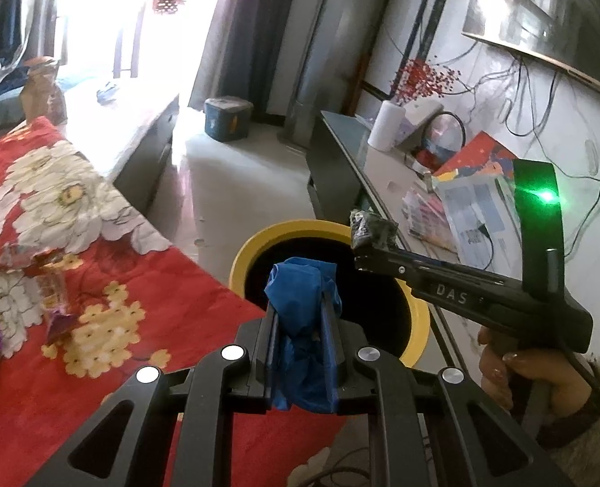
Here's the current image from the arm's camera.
Is the camera more than 4 inches away from the red floral blanket located at (77, 297)? Answer yes or no.
yes
Check whether the surface at (211, 325) lies at a greater depth than the crumpled blue plastic bag located at (303, 292). Answer yes or no.
yes
Would you say the surface at (214, 314) is behind the surface at (350, 70), depth-wise, from the camera's view? Answer yes or no.
no
